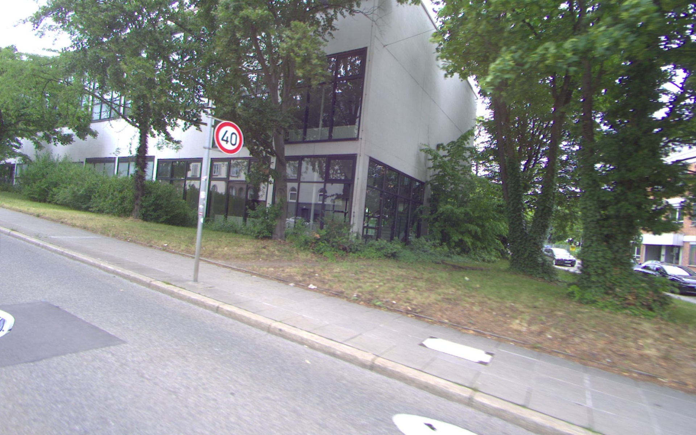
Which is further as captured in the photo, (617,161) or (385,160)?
(385,160)

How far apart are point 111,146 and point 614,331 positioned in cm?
2808

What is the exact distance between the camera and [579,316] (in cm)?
610

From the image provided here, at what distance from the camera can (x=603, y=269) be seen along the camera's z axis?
7.42 meters

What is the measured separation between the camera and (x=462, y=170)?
69.5ft

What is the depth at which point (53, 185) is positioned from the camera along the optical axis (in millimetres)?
21428

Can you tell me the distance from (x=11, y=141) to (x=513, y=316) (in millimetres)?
37080

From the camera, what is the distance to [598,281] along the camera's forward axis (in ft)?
24.4

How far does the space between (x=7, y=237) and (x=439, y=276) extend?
37.8 ft

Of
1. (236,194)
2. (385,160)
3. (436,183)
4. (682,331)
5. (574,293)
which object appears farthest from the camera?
(236,194)

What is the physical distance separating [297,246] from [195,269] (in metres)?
3.89

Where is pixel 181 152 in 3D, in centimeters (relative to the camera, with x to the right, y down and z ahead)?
(-929, -400, 1977)

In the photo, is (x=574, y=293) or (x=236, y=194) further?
(x=236, y=194)

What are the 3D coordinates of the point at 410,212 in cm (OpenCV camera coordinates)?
(308, -72, 1815)

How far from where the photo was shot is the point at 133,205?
15660mm

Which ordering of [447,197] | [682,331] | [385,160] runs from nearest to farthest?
1. [682,331]
2. [385,160]
3. [447,197]

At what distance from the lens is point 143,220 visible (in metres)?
15.6

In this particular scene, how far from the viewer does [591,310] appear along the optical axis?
690 centimetres

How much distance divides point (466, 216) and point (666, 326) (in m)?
14.6

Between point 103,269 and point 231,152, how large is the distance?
3.42m

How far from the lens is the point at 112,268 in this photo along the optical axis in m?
6.98

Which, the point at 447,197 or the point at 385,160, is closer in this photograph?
the point at 385,160

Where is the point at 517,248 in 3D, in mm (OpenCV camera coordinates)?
(6034, 749, 12836)
